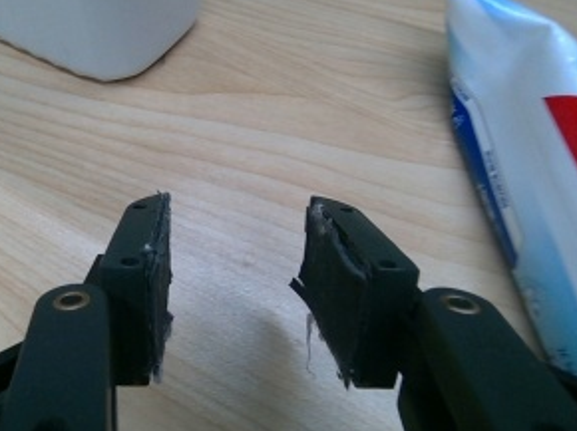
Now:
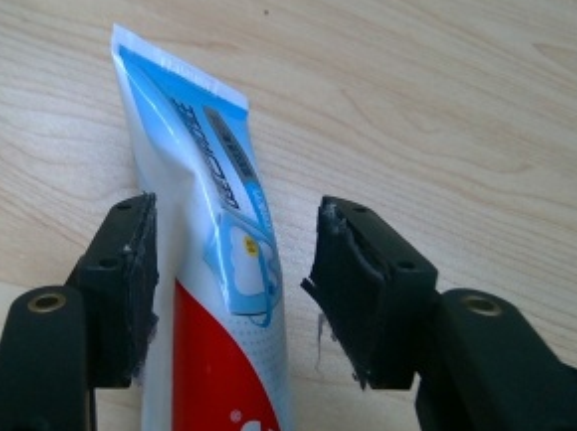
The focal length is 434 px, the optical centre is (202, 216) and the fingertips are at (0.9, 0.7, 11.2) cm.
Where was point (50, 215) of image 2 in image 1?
[362, 107]
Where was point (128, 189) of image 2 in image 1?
[420, 95]
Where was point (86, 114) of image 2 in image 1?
[370, 48]
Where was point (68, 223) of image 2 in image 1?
[378, 113]
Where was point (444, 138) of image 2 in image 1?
out of view
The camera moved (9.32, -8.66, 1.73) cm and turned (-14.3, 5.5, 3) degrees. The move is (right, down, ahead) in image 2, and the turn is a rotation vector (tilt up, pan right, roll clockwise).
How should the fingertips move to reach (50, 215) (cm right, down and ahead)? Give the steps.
In image 1: (362, 107)
Lens distortion: small
Corrected for the turn = (362, 107) rotated by (14.3, -5.5, -3) degrees = (321, -21)
Shift in x = 321 − 50 = 271 px
Pixels from centre = 321 − 202 = 119 px
Depth = (focal length × move right − pixels from centre × move ahead) ÷ shift = (434 × 9.32 − 119 × 1.73) ÷ 271 = (4044.88 − 205.87) ÷ 271 = 3839.01 ÷ 271 = 14.2 cm
Right of the camera = (x − centre x) × depth ÷ focal length = (50 − 202) × 14.2 ÷ 434 = -5.0 cm
Down from the camera = (y − centre y) × depth ÷ focal length = (215 − 216) × 14.2 ÷ 434 = 0.0 cm
Offset = (right, down, depth) − fingertips = (-5.0, 0.0, 14.2) − (0.9, 0.7, 11.2) = (-5.9, -0.7, 3.0) cm
Would closing now pinch that exact spot? no
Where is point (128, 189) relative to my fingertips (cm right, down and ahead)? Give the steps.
In image 1: (420, 95)
Lens distortion: small
Corrected for the turn = (420, 95) rotated by (14.3, -5.5, -3) degrees = (381, -36)
Shift in x = 381 − 128 = 253 px
Pixels from centre = 381 − 202 = 179 px
Depth = (focal length × move right − pixels from centre × move ahead) ÷ shift = (434 × 9.32 − 179 × 1.73) ÷ 253 = (4044.88 − 309.67) ÷ 253 = 3735.21 ÷ 253 = 14.8 cm
Right of the camera = (x − centre x) × depth ÷ focal length = (128 − 202) × 14.8 ÷ 434 = -2.5 cm
Down from the camera = (y − centre y) × depth ÷ focal length = (189 − 216) × 14.8 ÷ 434 = -0.9 cm
Offset = (right, down, depth) − fingertips = (-2.5, -0.9, 14.8) − (0.9, 0.7, 11.2) = (-3.4, -1.6, 3.6) cm
Would closing now pinch that exact spot? no
